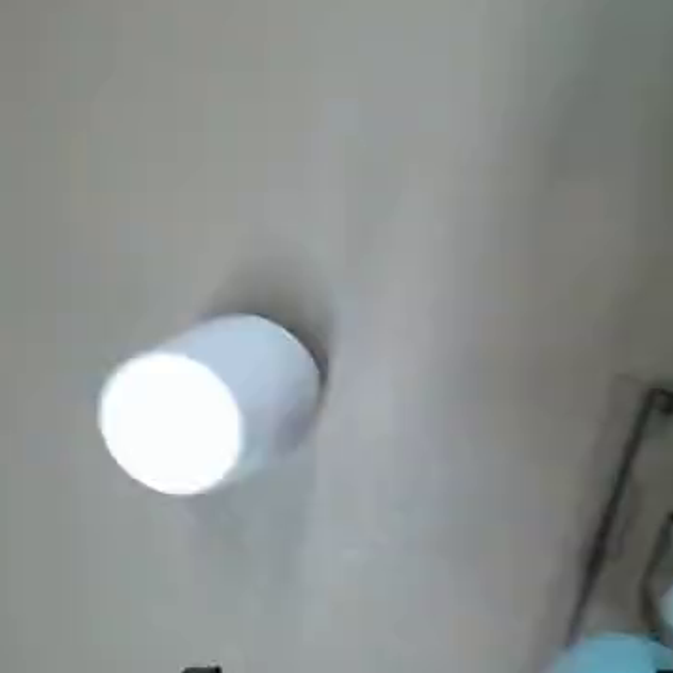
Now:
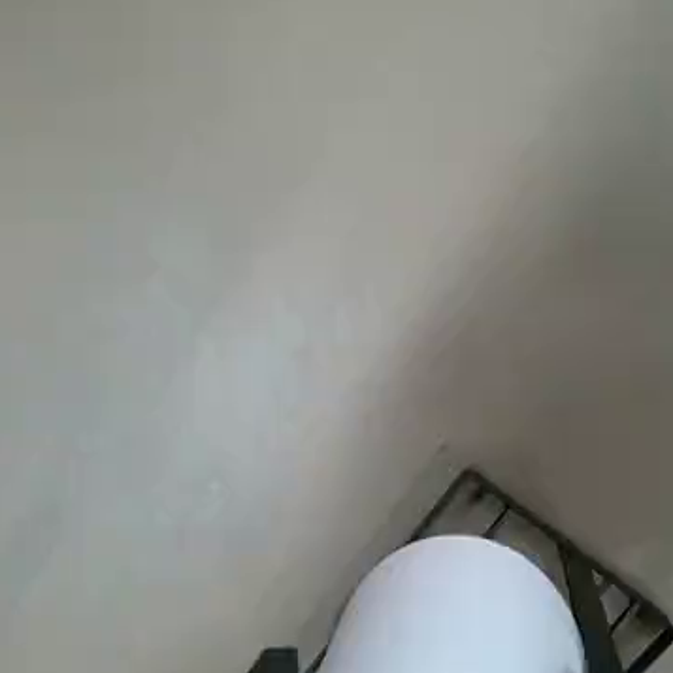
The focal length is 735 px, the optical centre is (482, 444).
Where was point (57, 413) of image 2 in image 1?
[261, 483]
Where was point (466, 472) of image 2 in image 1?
[649, 392]
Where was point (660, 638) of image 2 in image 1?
out of view
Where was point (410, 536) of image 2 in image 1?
[618, 473]
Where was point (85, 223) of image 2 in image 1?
[224, 303]
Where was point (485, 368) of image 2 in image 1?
[631, 285]
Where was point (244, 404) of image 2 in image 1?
[420, 409]
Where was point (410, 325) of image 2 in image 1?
[545, 273]
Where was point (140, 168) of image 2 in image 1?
[252, 233]
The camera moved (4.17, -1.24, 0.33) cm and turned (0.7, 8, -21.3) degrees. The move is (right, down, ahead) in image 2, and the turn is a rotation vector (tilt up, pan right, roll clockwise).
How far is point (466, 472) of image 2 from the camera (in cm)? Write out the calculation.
In image 1: (649, 392)
Lens distortion: small
With the camera's turn undone = (649, 392) rotated by (-0.7, -8, 21.3) degrees = (552, 446)
Parallax in x = 552 − 466 = 86 px
Pixels from centre = 552 − 482 = 70 px
Depth = (focal length × move right − pixels from centre × move ahead) / parallax = (735 × 4.17 − 70 × 0.33) / 86 = (3064.95 − 23.1) / 86 = 3041.85 / 86 = 35.4 cm
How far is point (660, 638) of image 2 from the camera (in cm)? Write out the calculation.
In image 1: out of view, so can't triangulate
Estimated depth ≈ 36.9 cm
